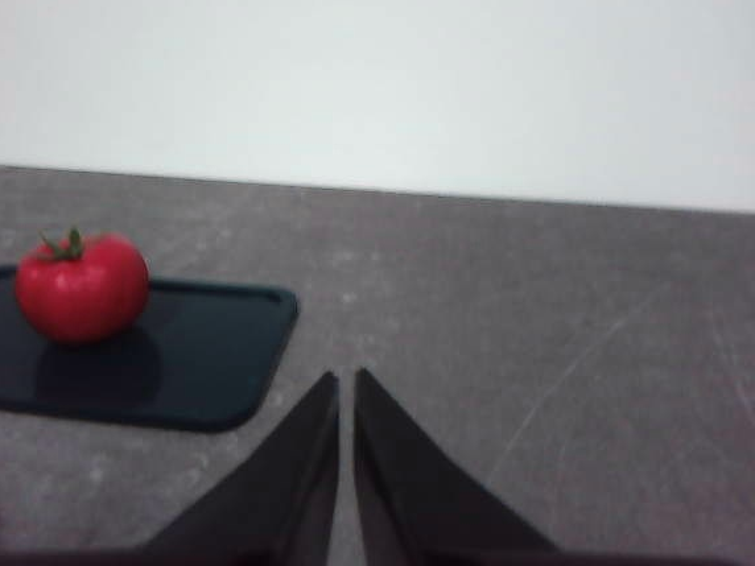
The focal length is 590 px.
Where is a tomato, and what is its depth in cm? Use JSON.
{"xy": [83, 286], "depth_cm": 37.8}
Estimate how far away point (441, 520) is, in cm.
7.1
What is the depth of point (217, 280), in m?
0.505
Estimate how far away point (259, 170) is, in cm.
73.6
